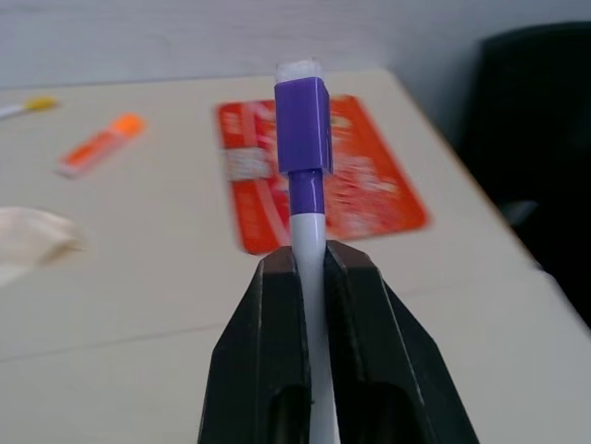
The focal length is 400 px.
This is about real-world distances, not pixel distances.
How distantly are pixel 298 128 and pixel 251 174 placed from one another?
0.390 metres

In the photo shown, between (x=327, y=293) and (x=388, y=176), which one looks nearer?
(x=327, y=293)

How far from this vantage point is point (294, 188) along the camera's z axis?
0.335 feet

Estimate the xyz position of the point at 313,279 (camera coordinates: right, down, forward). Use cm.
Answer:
(0.4, 1.3, 9.1)

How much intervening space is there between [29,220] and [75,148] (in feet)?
0.428

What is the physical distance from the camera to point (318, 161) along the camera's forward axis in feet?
0.330

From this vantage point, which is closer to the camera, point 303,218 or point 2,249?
point 303,218

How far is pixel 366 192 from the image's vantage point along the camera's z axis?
48.3 centimetres

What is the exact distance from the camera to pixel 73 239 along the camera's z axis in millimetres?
398

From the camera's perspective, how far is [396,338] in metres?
0.063

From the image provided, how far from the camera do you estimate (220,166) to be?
0.497 meters

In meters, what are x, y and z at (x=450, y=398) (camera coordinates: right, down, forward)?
(0.022, 0.025, 0.057)

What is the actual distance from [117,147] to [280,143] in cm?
46.5

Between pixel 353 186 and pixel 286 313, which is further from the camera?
pixel 353 186

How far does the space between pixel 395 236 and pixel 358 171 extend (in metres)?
0.110

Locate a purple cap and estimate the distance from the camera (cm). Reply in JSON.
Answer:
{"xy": [305, 130], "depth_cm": 10.4}

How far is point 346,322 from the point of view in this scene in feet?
0.218

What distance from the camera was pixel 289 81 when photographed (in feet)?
0.354
